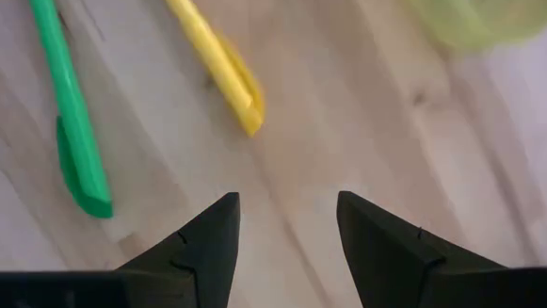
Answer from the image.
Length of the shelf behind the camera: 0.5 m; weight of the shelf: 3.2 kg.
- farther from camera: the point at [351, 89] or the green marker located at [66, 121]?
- The point at [351, 89] lies farther out.
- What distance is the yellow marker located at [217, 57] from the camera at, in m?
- It's 0.150 m away.
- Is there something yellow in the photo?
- Yes, there is a slim yellow object with a clip.
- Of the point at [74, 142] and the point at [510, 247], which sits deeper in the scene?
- It's the point at [510, 247].
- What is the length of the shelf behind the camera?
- 0.5 m
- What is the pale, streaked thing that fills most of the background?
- It is a flat surface with a wood-grain look.
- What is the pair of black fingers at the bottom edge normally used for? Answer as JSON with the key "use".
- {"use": "gripping objects"}
